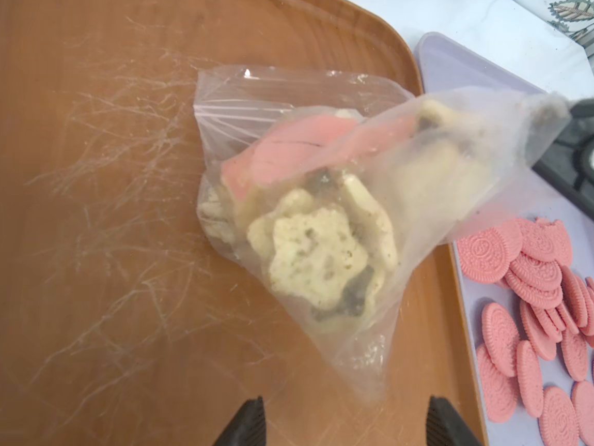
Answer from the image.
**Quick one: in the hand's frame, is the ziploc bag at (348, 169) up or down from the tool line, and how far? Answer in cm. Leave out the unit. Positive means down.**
-5.6

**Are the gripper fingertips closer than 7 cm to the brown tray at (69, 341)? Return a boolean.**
false

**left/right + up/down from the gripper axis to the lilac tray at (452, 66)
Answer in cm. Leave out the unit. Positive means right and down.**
[+8.7, -6.6]

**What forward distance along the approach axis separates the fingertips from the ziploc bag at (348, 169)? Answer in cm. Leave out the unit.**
3.3

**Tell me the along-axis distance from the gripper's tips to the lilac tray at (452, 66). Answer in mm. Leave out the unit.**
256

